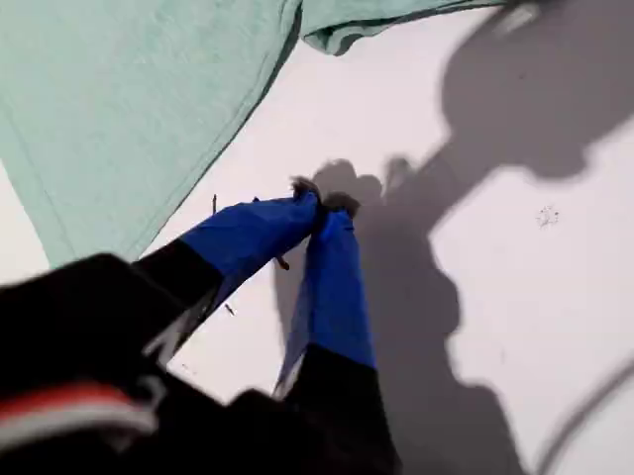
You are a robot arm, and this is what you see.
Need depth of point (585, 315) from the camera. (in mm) Roughly 144 millimetres
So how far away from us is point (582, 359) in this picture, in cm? Roughly 14.6 centimetres
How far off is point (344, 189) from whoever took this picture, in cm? Roughly 17.8 centimetres
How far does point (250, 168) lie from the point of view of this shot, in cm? Roughly 20.0 centimetres
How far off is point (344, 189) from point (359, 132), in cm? Roughly 2.1 centimetres
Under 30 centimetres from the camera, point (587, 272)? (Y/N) Y
